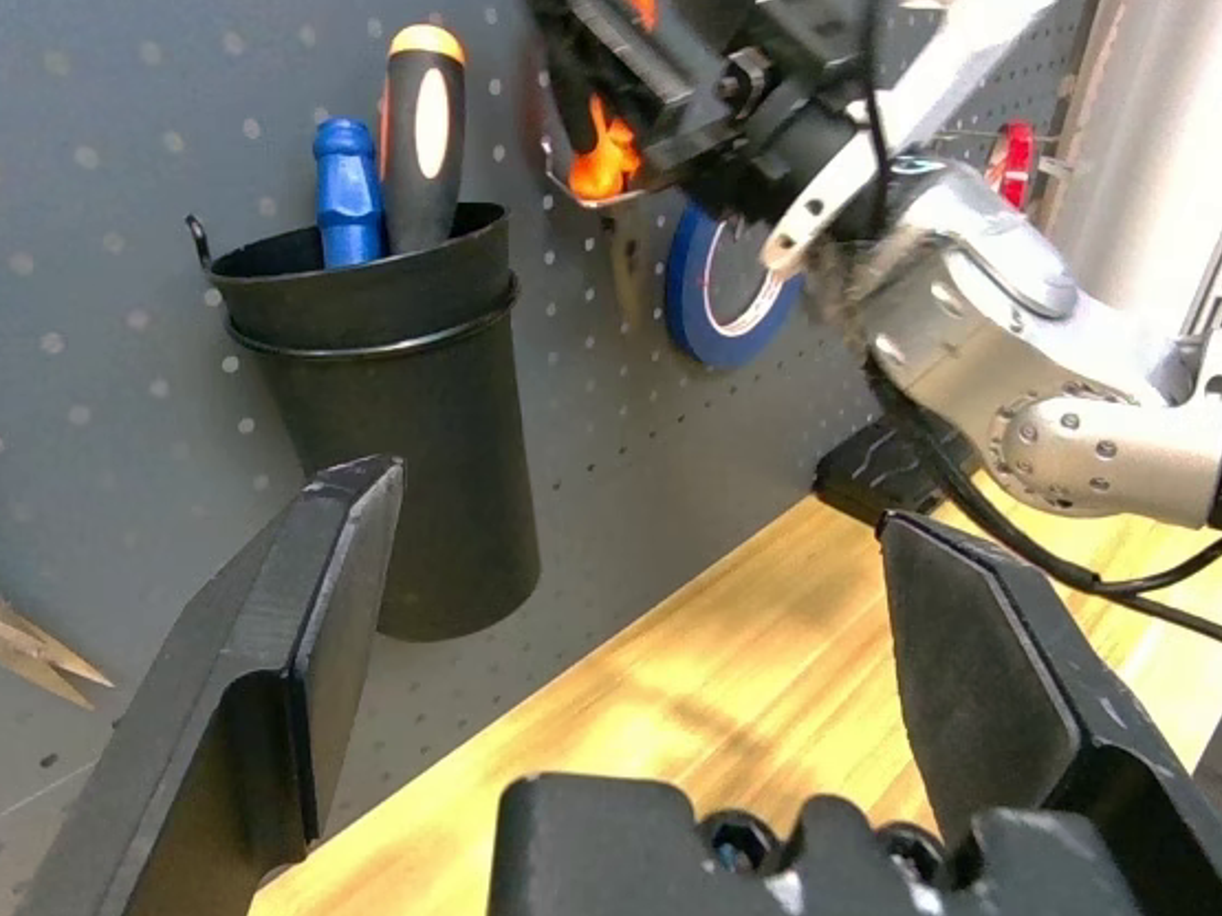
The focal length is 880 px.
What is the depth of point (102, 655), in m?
0.278
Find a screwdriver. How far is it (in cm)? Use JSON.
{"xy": [423, 102], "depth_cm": 27.0}
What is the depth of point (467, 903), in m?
0.407
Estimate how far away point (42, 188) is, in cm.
22.9
